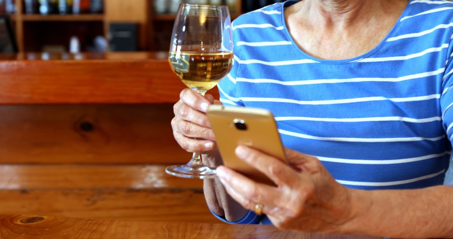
distance from camera to the gold smartphone? -> around 0.857 metres
Depth-wise, pixel 357,17 or the wine glass: which comes first? -> the wine glass
How far from the camera would you say pixel 432,205 is? -> around 0.953 metres
what depth is pixel 439,115 at -> around 1.163 metres
